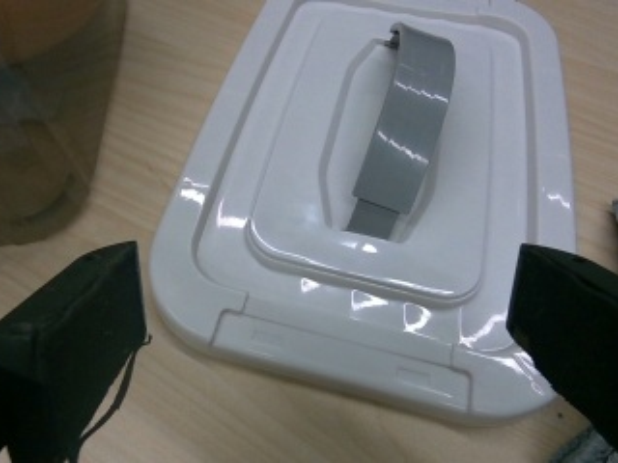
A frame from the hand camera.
The camera is separated from the lid at column 379, row 211 by 175 millimeters.
The distance from the camera to the spot at pixel column 568, row 344 is 77 millimeters.
Between the spot at pixel column 477, row 37 and the spot at pixel column 45, row 220, the lens is nearest to the spot at pixel column 45, row 220.
From where the picture was taken, the spot at pixel column 555, row 29 is about 264 millimeters away.
In this image, the depth of the spot at pixel column 213, row 257 is roughly 172 millimeters.
Checking the spot at pixel column 31, row 236 against the spot at pixel column 226, row 114, the one with less depth is the spot at pixel column 31, row 236.
